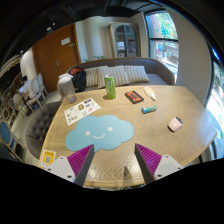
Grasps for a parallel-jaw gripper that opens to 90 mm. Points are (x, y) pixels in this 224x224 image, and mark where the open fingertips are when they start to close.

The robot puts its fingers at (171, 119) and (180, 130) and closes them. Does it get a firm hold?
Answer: Yes

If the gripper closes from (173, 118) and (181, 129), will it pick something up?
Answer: Yes

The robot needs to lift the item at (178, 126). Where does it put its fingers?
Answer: [[171, 119], [180, 130]]

